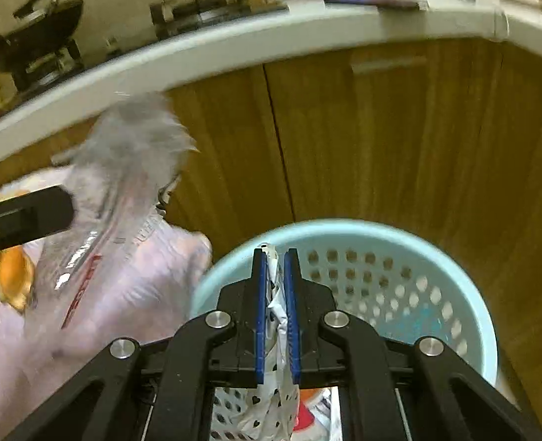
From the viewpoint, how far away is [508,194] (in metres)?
0.516

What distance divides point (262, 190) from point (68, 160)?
0.346 metres

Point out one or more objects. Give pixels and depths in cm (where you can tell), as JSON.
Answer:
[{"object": "crumpled heart-print wrapper", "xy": [270, 410]}, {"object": "pale blue basket", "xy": [450, 290], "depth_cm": 23.9}]

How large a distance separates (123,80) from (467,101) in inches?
24.28

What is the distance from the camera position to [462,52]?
41.1cm

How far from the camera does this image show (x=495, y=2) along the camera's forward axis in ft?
1.377

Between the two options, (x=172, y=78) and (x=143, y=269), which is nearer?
(x=143, y=269)

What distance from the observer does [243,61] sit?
37.1 cm

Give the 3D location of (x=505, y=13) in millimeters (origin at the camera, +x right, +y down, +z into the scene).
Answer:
(408, -340, 315)

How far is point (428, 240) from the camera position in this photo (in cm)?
77.9

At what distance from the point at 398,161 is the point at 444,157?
0.423 ft

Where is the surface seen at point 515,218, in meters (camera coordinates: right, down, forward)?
(0.528, 0.012, 0.507)

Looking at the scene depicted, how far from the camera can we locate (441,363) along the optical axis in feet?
0.206

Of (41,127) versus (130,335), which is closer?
(130,335)

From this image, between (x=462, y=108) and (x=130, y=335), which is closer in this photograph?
(x=130, y=335)

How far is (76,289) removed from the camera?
23.1 cm

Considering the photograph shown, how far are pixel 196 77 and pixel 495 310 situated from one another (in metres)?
0.872

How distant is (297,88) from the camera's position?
427 millimetres
